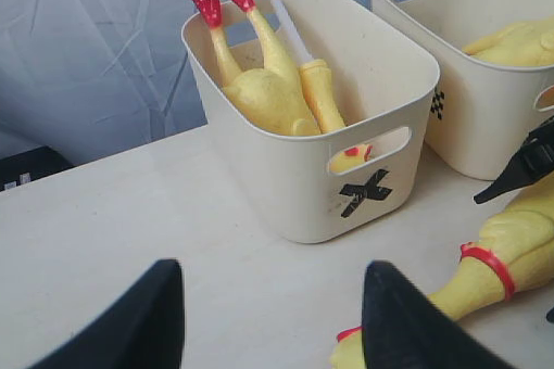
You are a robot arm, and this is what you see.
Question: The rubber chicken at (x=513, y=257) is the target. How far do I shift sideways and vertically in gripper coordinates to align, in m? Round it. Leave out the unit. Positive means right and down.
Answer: (0.18, 0.14)

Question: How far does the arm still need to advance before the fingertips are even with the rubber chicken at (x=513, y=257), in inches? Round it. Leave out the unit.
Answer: 10

